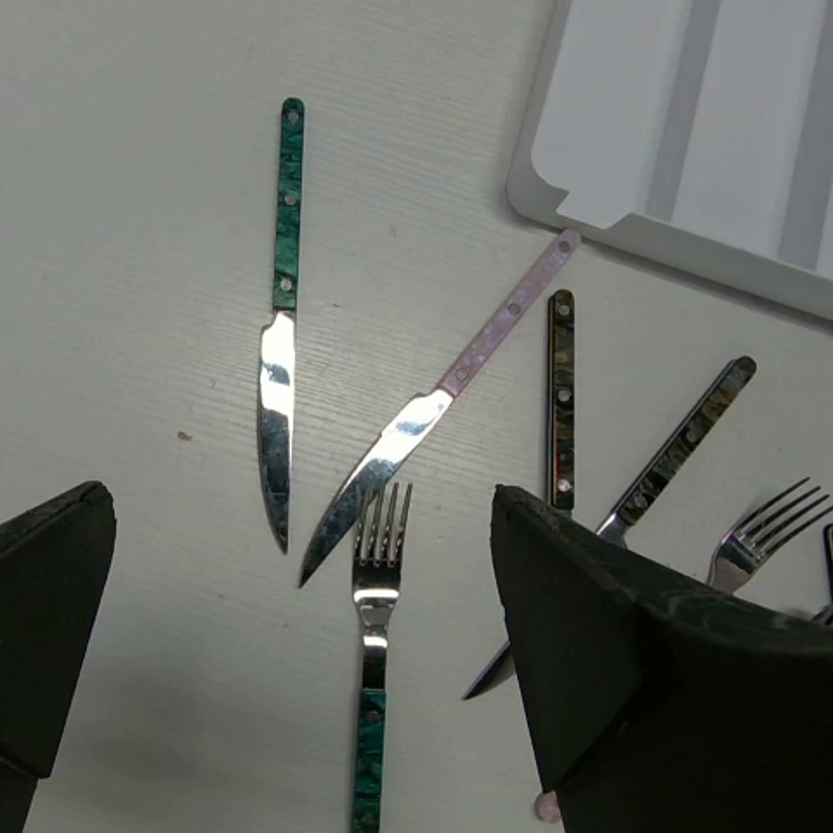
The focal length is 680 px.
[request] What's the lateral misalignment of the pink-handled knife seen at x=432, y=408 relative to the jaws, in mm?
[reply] 60 millimetres right.
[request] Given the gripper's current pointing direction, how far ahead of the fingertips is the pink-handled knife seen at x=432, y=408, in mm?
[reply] 145 millimetres.
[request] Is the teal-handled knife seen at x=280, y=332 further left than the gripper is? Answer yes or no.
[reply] Yes.
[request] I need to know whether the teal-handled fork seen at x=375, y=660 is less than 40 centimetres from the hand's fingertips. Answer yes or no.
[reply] Yes.
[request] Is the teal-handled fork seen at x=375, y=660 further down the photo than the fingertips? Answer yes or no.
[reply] Yes.
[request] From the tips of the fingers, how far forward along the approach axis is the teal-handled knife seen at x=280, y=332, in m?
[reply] 0.17 metres.
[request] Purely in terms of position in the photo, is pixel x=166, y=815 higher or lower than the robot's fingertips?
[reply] Lower.
